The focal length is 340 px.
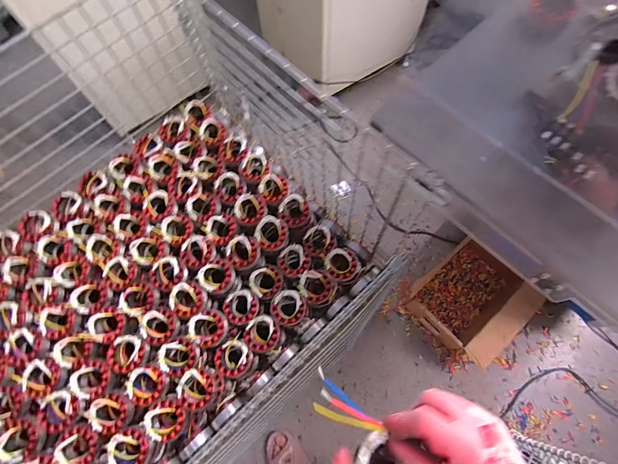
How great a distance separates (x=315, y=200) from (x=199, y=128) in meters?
0.402

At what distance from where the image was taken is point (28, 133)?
79.0 cm

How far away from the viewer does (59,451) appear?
0.704 metres

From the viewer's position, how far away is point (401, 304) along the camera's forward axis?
1226mm

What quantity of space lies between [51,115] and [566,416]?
5.570 ft

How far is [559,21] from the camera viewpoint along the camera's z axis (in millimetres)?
639

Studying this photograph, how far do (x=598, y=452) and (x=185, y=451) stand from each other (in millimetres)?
1220

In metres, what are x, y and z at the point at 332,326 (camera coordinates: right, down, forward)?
(0.054, 0.216, 0.775)

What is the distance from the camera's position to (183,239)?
0.901 m

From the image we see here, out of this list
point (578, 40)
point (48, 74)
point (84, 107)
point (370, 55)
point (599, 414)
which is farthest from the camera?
point (370, 55)

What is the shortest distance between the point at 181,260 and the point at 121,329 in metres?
0.209

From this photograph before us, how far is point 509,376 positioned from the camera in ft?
3.650

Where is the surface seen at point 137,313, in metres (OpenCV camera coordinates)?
(-0.416, 0.198, 0.824)

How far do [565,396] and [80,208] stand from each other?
159.1 centimetres

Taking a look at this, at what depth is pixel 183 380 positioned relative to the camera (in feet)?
2.420

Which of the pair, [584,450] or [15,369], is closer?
[15,369]

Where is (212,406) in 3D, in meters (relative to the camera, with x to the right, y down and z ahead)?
(-0.215, 0.386, 0.752)

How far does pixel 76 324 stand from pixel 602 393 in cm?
156.2

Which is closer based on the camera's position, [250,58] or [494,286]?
[250,58]

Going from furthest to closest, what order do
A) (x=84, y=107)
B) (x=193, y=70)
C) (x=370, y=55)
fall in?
(x=370, y=55) > (x=193, y=70) > (x=84, y=107)

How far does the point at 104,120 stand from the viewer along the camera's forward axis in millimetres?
887

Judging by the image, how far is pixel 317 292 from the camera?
92.1 centimetres
